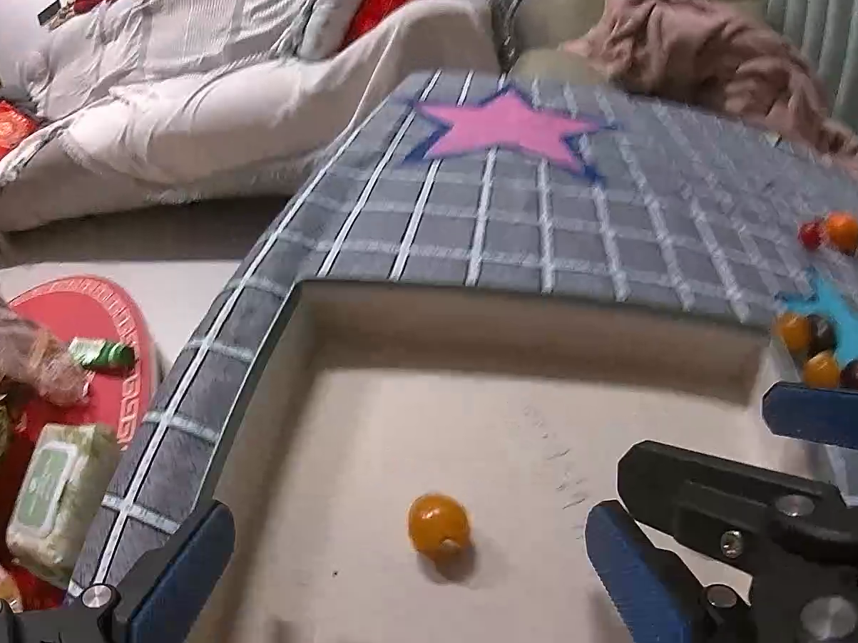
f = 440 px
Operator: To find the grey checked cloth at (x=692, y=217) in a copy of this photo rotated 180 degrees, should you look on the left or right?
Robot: Left
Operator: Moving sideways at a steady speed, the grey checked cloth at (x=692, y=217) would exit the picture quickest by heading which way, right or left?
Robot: Right
